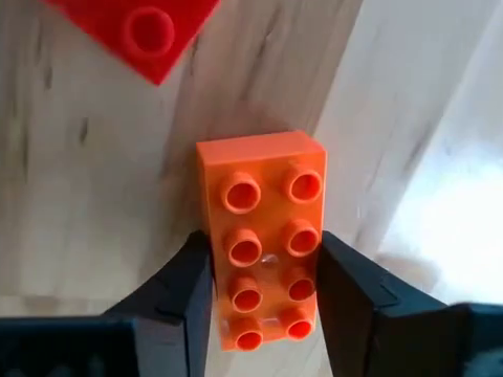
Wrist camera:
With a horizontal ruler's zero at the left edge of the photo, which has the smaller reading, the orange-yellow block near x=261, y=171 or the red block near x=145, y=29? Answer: the red block
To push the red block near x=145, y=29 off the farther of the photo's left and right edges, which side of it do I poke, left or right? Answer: left
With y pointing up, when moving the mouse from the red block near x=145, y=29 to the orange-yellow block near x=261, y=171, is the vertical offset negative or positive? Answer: negative
